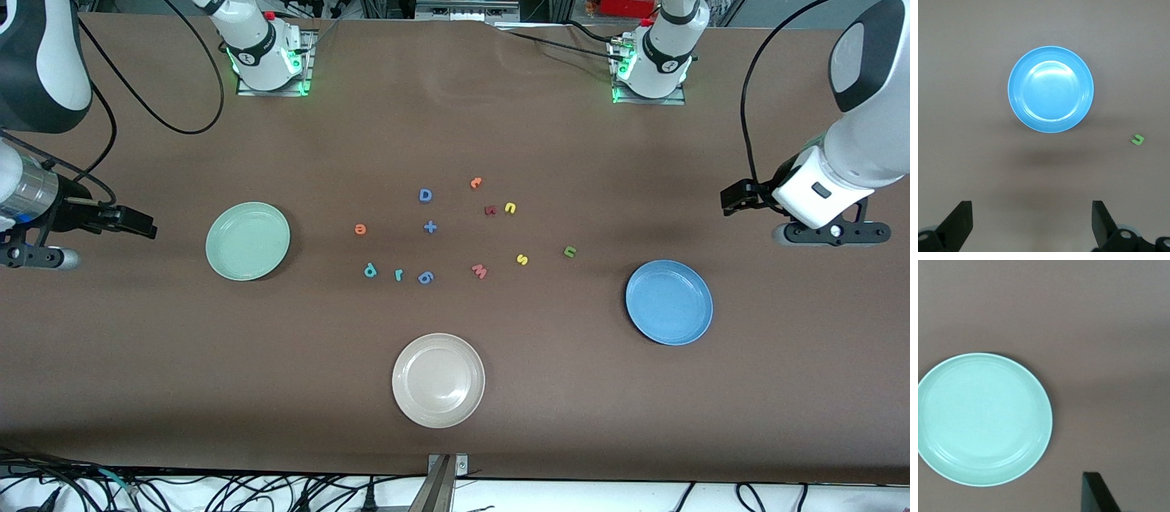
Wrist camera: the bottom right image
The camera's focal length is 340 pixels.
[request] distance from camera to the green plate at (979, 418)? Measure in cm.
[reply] 49.0 centimeters
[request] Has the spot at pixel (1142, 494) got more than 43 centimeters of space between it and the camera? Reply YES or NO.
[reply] YES
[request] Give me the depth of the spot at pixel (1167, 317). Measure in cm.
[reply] 47.1 centimeters
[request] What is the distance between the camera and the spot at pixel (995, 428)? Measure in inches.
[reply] 19.6 inches
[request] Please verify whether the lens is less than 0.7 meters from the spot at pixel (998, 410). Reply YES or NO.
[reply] YES
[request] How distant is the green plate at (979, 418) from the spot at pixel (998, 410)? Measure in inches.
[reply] 1.2 inches
